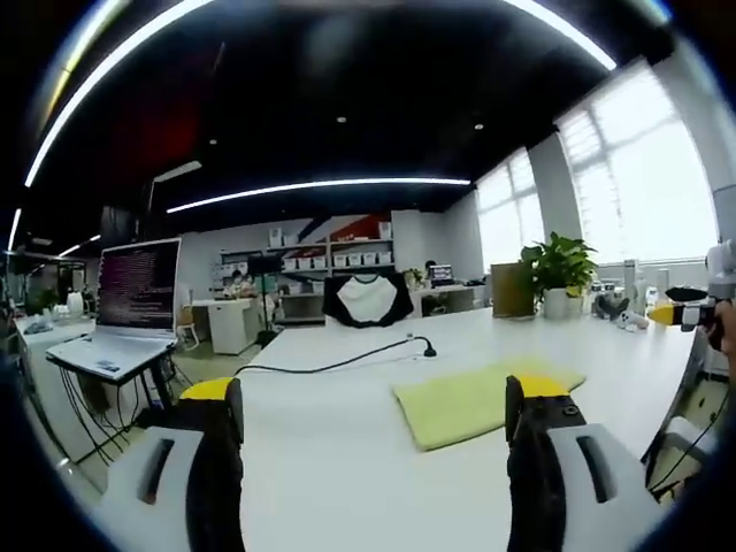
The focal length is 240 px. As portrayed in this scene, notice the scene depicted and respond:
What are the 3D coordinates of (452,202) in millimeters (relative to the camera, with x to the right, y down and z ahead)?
(1809, -1669, 5411)

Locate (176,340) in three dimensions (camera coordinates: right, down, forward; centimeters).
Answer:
(-45.9, 15.6, 39.6)

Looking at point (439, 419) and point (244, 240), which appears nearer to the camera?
point (439, 419)

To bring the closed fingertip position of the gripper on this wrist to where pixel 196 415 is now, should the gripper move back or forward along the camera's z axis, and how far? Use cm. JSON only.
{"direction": "back", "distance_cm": 6.3}

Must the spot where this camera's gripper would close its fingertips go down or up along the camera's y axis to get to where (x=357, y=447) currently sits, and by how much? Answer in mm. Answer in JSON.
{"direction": "down", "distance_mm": 193}

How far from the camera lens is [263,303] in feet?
11.859

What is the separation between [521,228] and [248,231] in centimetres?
569.1

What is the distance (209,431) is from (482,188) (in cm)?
480.4

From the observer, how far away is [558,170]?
210.4 cm

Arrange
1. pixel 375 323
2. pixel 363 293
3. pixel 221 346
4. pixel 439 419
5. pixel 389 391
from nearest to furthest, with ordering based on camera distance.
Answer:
pixel 439 419, pixel 389 391, pixel 375 323, pixel 363 293, pixel 221 346

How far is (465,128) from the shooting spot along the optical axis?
8.557 ft

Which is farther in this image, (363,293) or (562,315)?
(363,293)

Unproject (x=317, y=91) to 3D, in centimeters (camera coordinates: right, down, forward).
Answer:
(-56.5, -174.6, 179.6)

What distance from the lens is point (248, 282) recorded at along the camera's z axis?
4047 mm

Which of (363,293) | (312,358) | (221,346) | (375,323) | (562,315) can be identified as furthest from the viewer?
(221,346)

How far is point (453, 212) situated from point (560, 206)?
10.606 feet

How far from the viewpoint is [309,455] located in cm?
24.9

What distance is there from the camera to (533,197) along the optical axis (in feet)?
9.020

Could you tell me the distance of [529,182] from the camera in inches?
108.60

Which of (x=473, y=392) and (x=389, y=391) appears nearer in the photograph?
(x=473, y=392)

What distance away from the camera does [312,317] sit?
16.571 feet

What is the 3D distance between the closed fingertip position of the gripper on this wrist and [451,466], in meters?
0.223

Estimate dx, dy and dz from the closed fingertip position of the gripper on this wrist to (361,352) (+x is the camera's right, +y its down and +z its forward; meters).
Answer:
(-0.045, 0.201, 0.612)

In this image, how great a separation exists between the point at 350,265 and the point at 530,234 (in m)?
3.683

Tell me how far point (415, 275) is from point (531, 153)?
2.466 m

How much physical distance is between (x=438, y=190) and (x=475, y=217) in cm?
110.9

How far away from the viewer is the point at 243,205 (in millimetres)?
4717
